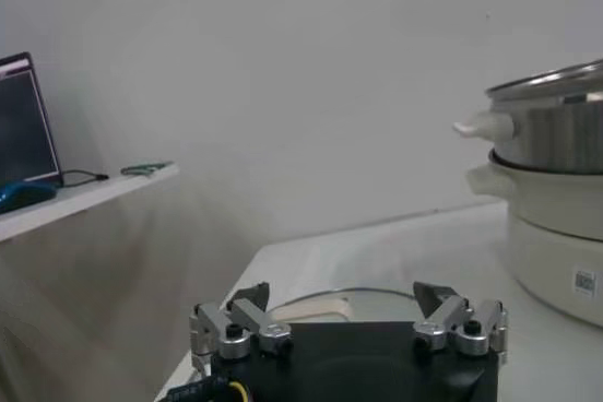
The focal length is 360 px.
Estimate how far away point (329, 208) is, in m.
0.75
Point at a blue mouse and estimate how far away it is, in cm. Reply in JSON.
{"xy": [20, 194], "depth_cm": 43.7}
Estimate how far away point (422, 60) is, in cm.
63.8
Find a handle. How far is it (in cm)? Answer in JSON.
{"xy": [488, 126], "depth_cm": 34.2}
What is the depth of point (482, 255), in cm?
50.5
